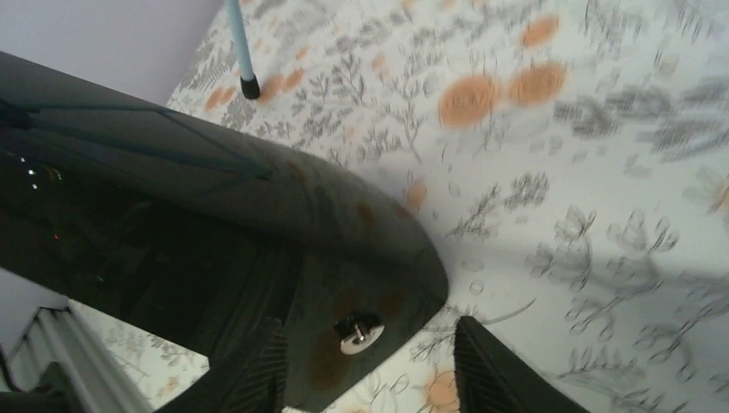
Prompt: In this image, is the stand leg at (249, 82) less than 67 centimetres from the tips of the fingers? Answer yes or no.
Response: Yes

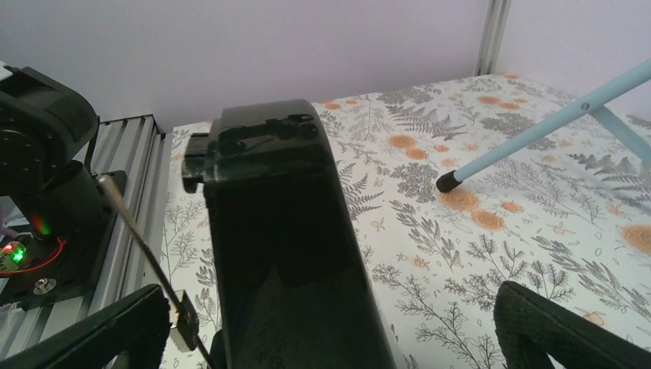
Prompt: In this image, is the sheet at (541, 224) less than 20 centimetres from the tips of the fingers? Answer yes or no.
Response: No

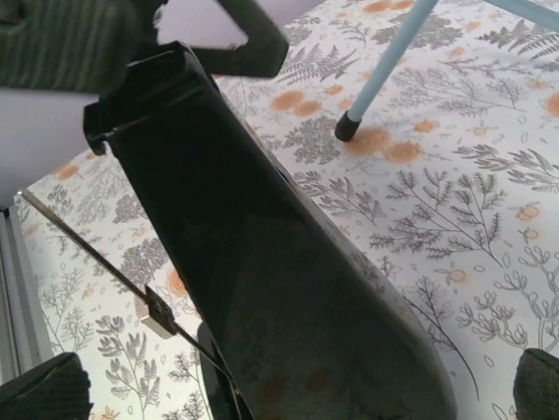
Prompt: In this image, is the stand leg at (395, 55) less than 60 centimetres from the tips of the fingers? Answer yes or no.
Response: Yes

